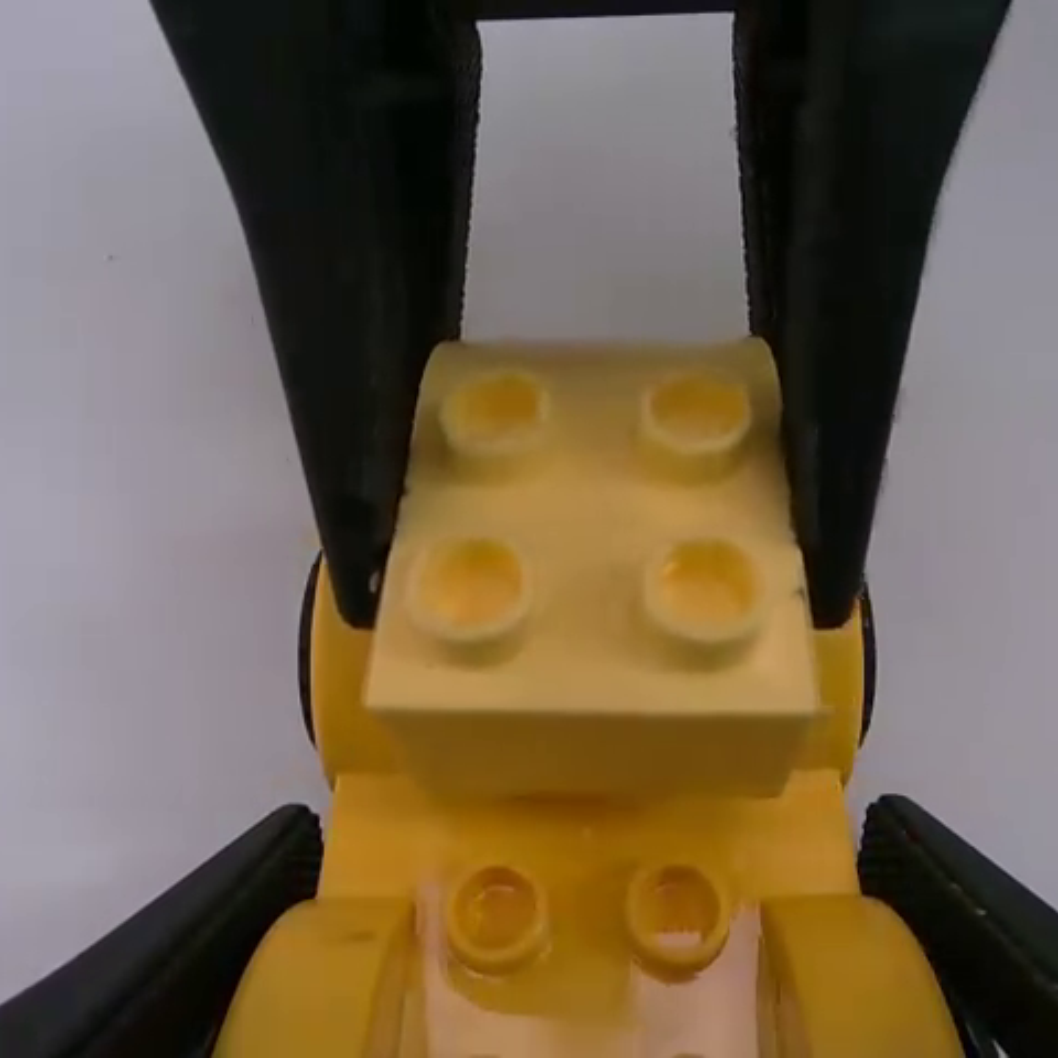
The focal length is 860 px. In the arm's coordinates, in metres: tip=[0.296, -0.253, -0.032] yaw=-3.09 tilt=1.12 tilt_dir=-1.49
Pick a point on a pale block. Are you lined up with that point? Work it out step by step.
Pale block: at (583, 574)
Going straight down, the gripper lands at: (594, 849)
Gap right in the picture ~ 0.002 m
Gap up in the picture ~ 0.010 m
Picture right, in the arm's axes = (cos(yaw), sin(yaw)) = (cos(-3.09), sin(-3.09)) = (-0.999, -0.052)
Picture up, in the arm's axes = (-sin(yaw), cos(yaw)) = (0.052, -0.999)
Move = gap right * picture right + gap up * picture up = 0.002 * (-0.999, -0.052) + 0.010 * (0.052, -0.999) = (-0.001, -0.010) m
Target = tip + move = (0.296, -0.253) + (-0.001, -0.010) = (0.295, -0.263) m
Length of the move = sqrt((-0.001)**2 + (-0.010)**2) = 0.010 m
Lined up (within 0.02 m)? 0.010 < 0.02, so yes
